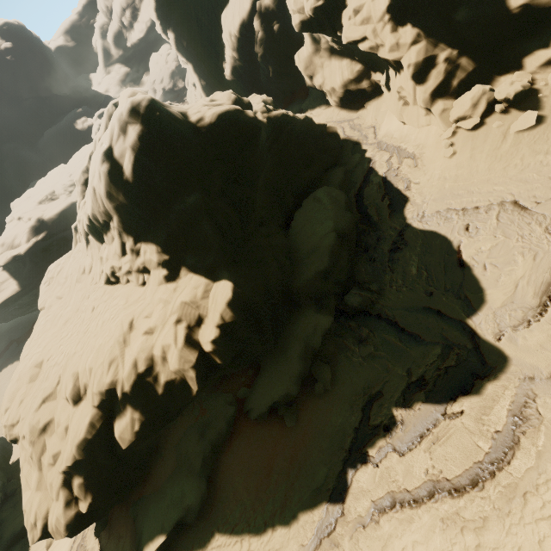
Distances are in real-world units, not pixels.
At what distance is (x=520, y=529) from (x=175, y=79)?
271 ft

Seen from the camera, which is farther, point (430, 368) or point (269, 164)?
point (269, 164)

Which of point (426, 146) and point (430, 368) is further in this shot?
point (426, 146)

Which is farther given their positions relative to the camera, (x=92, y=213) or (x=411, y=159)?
(x=411, y=159)

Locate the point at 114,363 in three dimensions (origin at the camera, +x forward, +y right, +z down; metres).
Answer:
(10.81, -6.34, 3.46)

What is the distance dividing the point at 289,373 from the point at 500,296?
26.6ft

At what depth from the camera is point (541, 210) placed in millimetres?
10016

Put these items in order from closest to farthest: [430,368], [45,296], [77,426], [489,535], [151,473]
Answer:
[489,535] < [430,368] < [77,426] < [151,473] < [45,296]

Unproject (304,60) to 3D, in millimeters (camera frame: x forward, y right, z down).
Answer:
(23969, 2509, -18688)

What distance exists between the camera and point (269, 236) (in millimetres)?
14562

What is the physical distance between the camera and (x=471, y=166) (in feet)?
41.2

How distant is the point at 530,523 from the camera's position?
6.50 m

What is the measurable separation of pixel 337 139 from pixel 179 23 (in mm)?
28019

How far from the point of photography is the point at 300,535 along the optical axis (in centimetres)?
941

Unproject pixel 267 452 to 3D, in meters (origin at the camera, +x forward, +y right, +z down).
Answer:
(11.13, -0.33, 7.15)

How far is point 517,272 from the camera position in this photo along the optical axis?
30.9ft

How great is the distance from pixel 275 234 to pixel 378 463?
10.6m

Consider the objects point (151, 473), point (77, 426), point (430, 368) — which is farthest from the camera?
point (151, 473)

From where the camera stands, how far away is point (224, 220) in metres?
12.1

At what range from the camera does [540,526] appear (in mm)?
6391

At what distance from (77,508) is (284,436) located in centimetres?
965

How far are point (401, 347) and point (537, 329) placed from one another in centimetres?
394

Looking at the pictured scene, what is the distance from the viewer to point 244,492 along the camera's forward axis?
35.7ft
